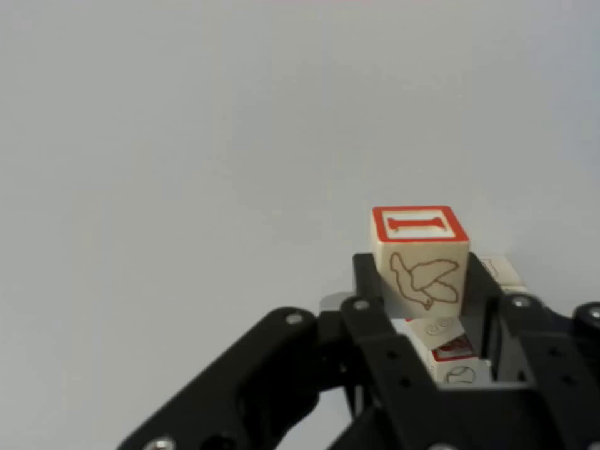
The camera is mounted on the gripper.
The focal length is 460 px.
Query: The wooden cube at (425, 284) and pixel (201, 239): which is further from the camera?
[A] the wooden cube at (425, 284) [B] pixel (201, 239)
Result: [B] pixel (201, 239)
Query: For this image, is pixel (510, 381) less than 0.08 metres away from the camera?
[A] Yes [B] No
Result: [B] No
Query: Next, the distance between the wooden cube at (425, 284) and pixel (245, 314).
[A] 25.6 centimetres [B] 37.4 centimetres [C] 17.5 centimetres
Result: [C] 17.5 centimetres
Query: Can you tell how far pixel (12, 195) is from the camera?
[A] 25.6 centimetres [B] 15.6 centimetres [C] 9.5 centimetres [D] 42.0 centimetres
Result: [A] 25.6 centimetres
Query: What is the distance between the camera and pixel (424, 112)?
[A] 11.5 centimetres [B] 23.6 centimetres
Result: [B] 23.6 centimetres
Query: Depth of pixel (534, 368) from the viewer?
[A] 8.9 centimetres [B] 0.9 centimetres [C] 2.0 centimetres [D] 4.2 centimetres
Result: [A] 8.9 centimetres
